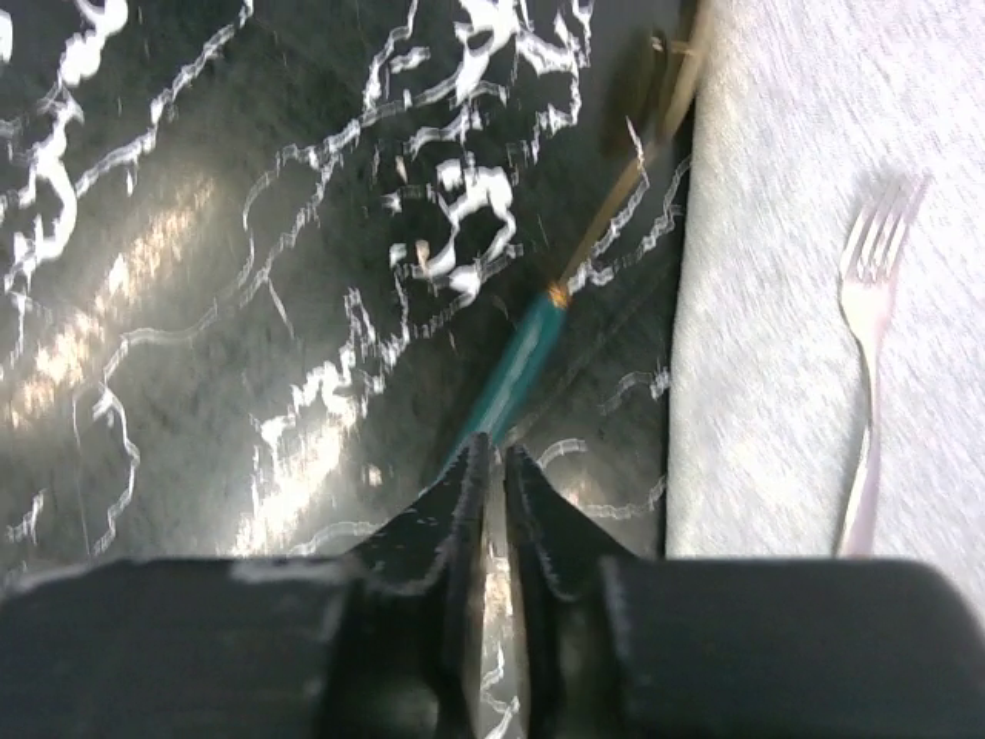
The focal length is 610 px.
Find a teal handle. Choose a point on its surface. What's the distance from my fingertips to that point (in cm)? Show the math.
Where the fingertips would meet: pixel (491, 454), depth ≈ 14.9 cm
Teal handle: pixel (514, 376), depth ≈ 20.8 cm
Forward = object depth − fingertip depth = 20.8 − 14.9 = 5.9 cm
Right of the fingertips ≈ 0.7 cm
Down from the fingertips ≈ -1.9 cm
Straight-line distance = √(forward² + right² + down²) = √(5.9² + 0.7² + (-1.9)²) = 6.2 cm
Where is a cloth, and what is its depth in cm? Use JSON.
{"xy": [833, 96], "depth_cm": 20.2}
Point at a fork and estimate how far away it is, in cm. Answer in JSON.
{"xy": [870, 257], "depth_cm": 21.9}
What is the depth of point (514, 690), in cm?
23.3
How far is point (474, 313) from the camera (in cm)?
20.2
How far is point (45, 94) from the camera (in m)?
0.171
